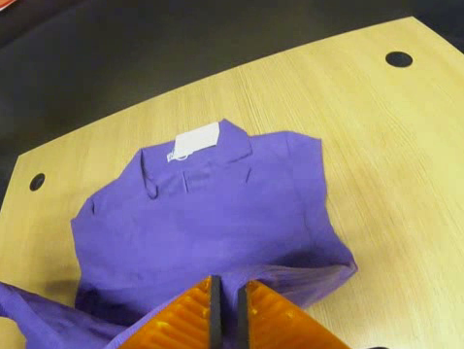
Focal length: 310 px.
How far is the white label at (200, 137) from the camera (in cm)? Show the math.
Actual size ≈ 9.6 cm
Edge pixels: (170, 152), (219, 129)
Size in pixels = sqrt((219 - 170)^2 + (152 - 129)^2) = 54 px
Distance from the camera = focal length * actual size / size in pixels = 310 * 9.6 / 54 = 55.1 cm
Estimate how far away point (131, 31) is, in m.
0.499
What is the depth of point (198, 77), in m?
0.648
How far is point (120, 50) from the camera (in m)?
0.532
